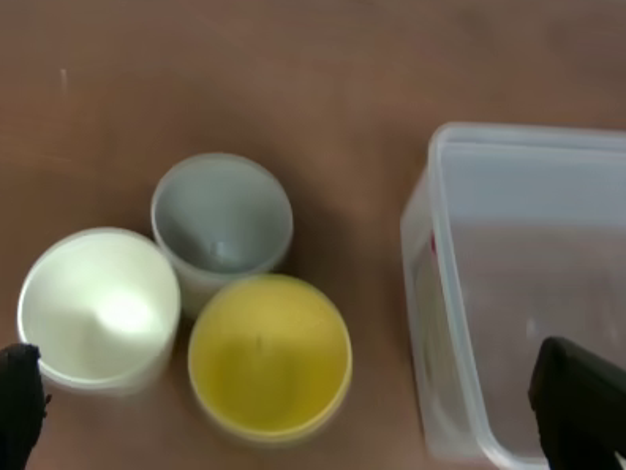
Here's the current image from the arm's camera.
The container at 592,238 lies, in relation to the yellow bowl at 267,342, on the right side of it in the image.
Carrying the yellow bowl at 267,342 to the white cup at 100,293 means a horizontal move to the left in the frame.
